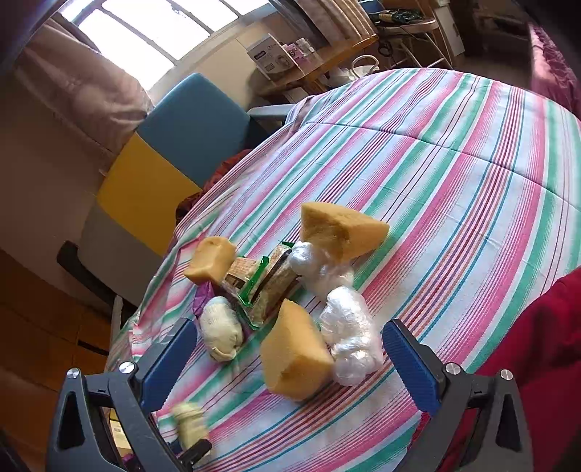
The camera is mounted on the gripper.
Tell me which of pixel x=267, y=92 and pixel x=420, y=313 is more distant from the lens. Pixel x=267, y=92
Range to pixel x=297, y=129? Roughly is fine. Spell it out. Five hundred one millimetres
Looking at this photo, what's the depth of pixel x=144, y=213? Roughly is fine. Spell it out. Eight hundred thirty-six millimetres
